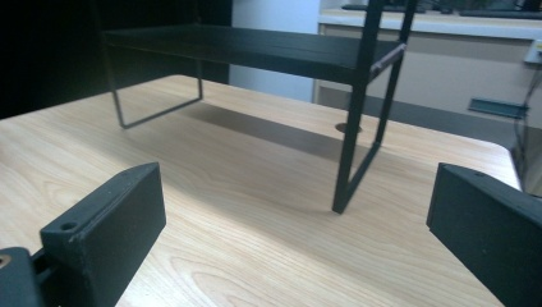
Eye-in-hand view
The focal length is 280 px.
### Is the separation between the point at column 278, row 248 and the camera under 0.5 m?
yes

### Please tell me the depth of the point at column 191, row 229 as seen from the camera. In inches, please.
13.5

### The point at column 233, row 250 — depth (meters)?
0.317

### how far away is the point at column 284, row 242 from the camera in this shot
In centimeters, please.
33.0

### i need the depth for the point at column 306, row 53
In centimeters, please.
32.9

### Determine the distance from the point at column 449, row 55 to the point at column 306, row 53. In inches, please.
55.0

